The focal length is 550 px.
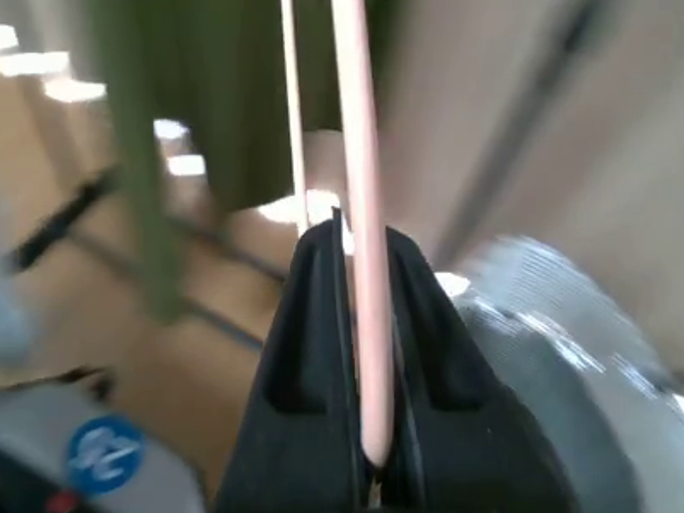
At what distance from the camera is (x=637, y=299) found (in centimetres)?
112.0

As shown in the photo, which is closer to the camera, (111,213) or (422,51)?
(422,51)

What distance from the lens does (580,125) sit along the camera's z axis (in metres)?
0.855

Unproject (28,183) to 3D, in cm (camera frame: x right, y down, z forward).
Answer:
(-67.3, -15.8, 115.1)

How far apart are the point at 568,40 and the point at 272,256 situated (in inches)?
26.19

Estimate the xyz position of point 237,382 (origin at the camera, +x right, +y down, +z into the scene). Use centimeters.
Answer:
(-19.5, 23.5, 102.4)

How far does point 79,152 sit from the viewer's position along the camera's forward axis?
3.941ft

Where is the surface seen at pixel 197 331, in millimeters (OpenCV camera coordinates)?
(-282, 145, 1061)

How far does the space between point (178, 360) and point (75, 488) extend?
0.390m

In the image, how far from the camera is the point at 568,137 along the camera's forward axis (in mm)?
880

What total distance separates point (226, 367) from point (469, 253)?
1.852 feet

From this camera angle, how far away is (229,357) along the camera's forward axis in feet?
3.426

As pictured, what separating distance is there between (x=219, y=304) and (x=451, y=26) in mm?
650

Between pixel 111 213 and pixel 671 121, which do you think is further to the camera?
pixel 111 213

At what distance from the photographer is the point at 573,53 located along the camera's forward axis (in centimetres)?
76.4

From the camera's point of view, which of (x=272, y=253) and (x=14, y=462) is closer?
(x=14, y=462)

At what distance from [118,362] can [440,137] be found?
0.719m

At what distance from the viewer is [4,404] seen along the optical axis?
706mm

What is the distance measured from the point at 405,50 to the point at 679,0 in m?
0.352

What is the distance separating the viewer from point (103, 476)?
2.184 feet

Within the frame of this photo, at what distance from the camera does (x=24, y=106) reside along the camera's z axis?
123.5cm
